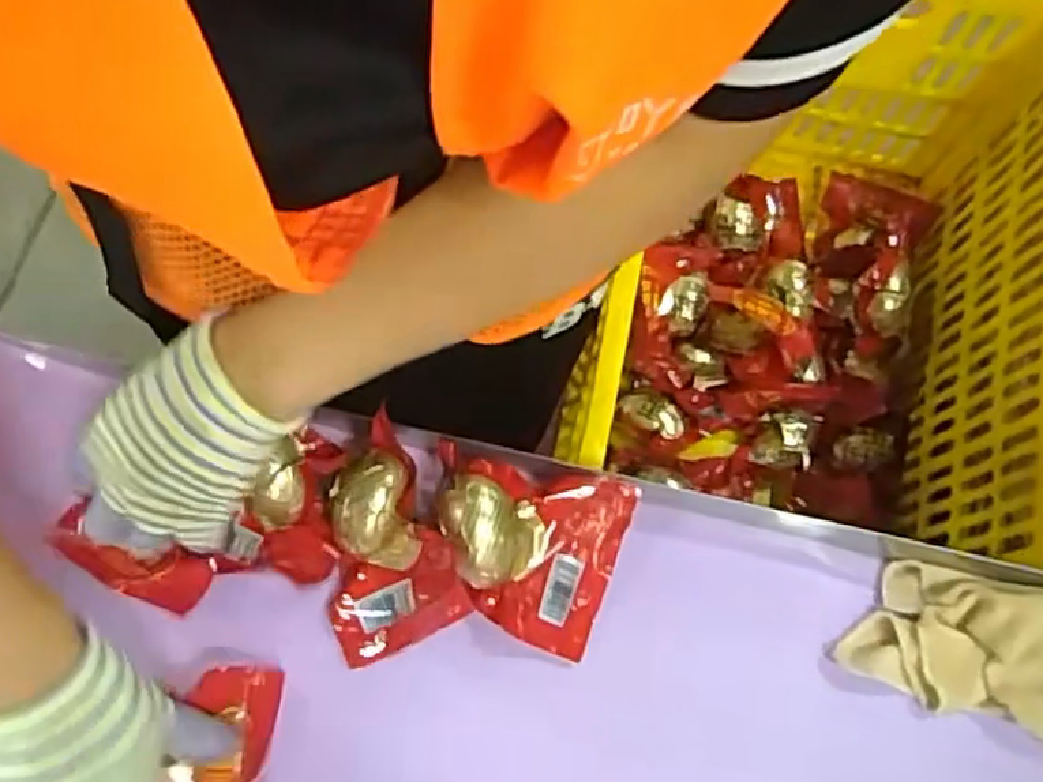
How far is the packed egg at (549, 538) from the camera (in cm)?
47.1
